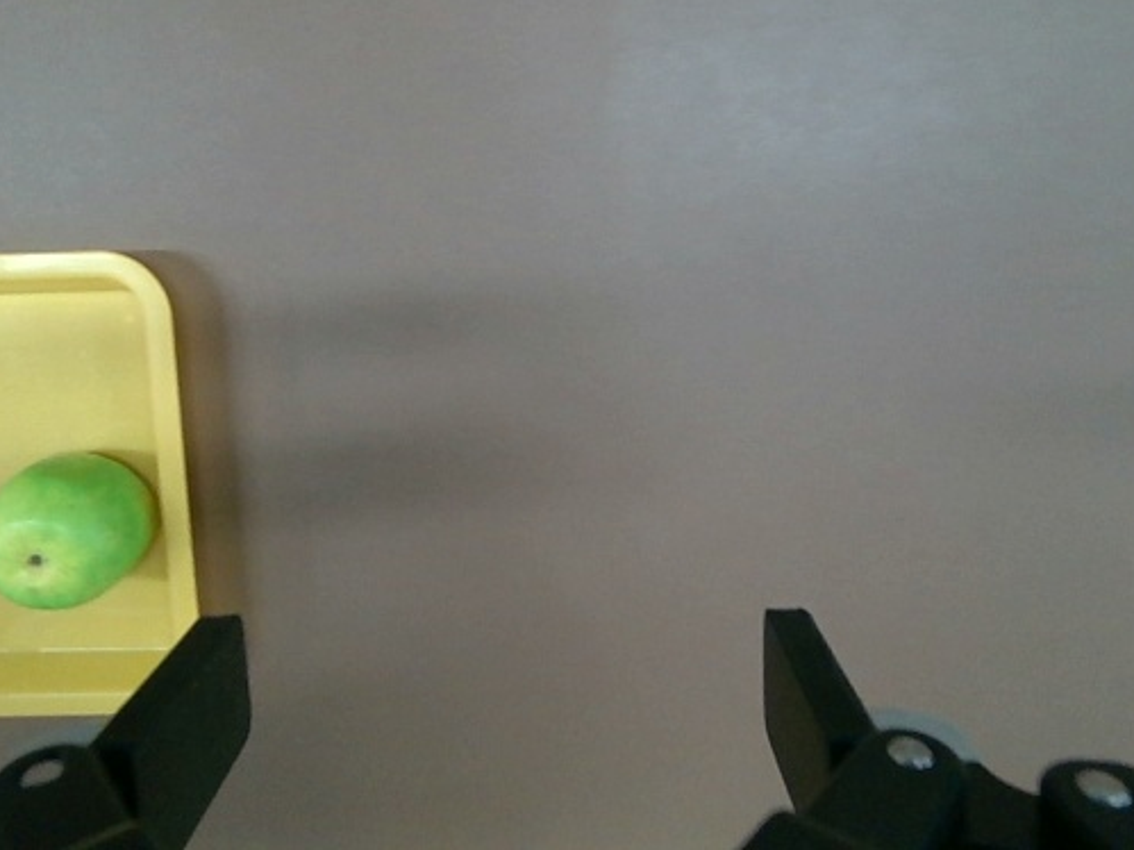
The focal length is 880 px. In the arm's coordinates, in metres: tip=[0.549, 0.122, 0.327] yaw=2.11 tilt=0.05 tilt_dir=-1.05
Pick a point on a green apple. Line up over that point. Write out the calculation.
Green apple: at (71, 521)
Going straight down, the gripper lands at: (569, 347)
Gap right in the image ≈ -0.249 m
Gap up in the image ≈ -0.077 m
Image right, in the arm's axes = (cos(yaw), sin(yaw)) = (cos(2.11), sin(2.11)) = (-0.513, 0.858)
Image up, in the arm's axes = (-sin(yaw), cos(yaw)) = (-0.858, -0.513)
Move = gap right × image right + gap up × image up = -0.249 × (-0.513, 0.858) + (-0.077) × (-0.858, -0.513) = (0.194, -0.174) m
Goal = tip + move = (0.549, 0.122) + (0.194, -0.174) = (0.743, -0.052) m
Length of the move = √(0.194² + (-0.174)²) = 0.261 m
Lined up already (within 0.02 m)? 0.261 ≥ 0.02, so no
